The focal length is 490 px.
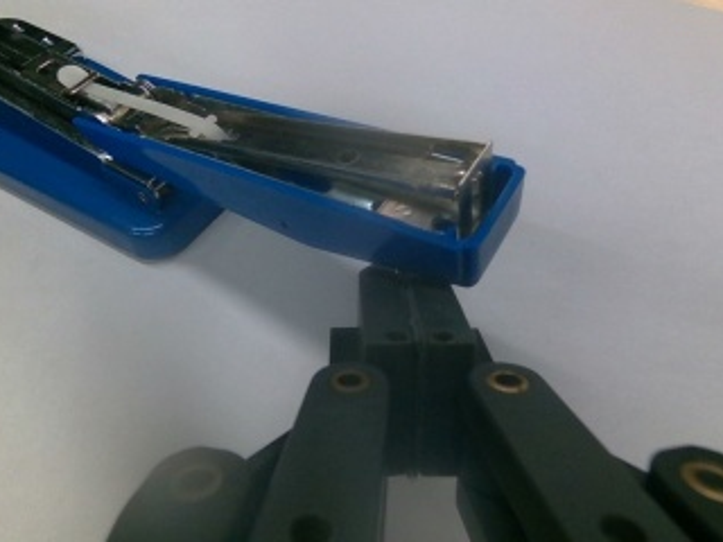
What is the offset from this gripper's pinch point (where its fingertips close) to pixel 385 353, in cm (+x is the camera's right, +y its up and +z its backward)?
(-0.4, -0.6, 3.8)

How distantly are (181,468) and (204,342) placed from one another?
0.07m

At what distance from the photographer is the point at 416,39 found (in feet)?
0.67

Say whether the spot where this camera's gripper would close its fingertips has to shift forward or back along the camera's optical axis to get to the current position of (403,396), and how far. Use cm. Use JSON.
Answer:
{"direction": "back", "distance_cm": 3.8}

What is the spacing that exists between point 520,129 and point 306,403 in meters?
0.14

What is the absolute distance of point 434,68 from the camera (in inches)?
7.56

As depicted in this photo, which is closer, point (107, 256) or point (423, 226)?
point (423, 226)

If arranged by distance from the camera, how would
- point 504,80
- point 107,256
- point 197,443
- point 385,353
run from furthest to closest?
point 504,80 → point 107,256 → point 197,443 → point 385,353

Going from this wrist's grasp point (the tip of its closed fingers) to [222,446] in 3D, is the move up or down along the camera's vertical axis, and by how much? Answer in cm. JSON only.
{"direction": "down", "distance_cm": 3.4}

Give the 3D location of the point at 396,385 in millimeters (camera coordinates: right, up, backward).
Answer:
(5, -17, -75)

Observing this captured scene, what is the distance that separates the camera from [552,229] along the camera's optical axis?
0.15 m

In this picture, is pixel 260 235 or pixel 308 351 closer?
pixel 308 351

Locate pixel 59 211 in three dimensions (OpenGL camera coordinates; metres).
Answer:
(-0.091, 0.018, -0.145)

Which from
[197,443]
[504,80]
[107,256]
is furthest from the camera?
[504,80]

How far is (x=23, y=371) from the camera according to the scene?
4.77 inches

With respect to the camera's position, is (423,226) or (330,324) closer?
(423,226)

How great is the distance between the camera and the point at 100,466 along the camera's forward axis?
10.9 centimetres

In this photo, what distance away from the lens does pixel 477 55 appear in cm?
19.7

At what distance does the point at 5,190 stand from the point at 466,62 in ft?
0.56

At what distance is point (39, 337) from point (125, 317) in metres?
0.02

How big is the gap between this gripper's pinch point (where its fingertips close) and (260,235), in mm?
52

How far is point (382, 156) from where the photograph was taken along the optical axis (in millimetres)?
85

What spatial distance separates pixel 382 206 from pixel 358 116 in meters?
0.10

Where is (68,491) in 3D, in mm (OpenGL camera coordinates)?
(-64, -48, -106)

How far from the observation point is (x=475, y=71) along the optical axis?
0.19 metres

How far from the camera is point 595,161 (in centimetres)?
16.3

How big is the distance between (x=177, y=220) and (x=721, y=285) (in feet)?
0.50
